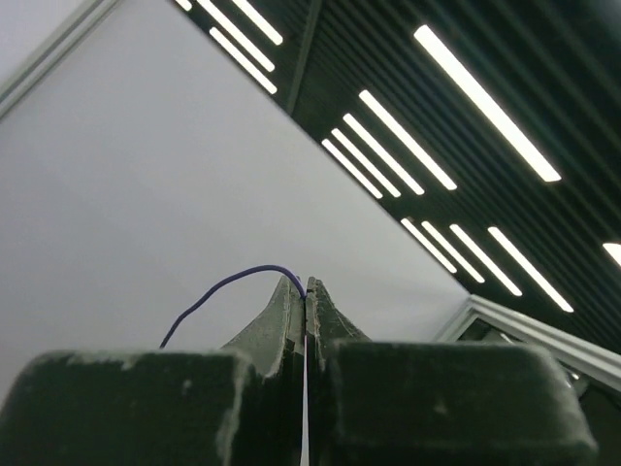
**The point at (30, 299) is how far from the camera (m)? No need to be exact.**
Approximately 0.76m.

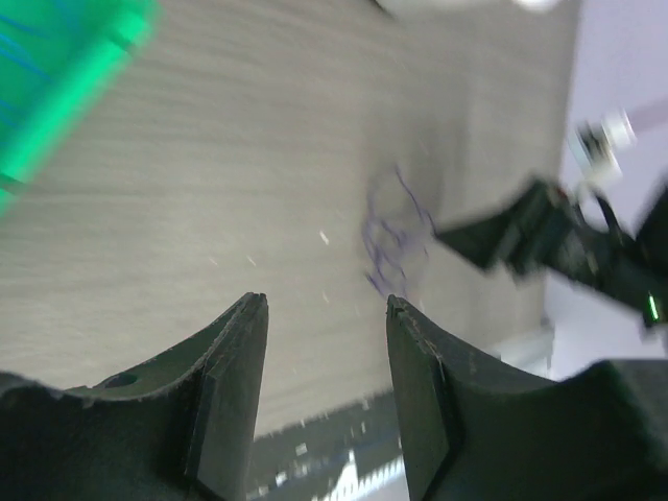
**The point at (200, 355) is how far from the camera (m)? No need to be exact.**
Approximately 0.09m.

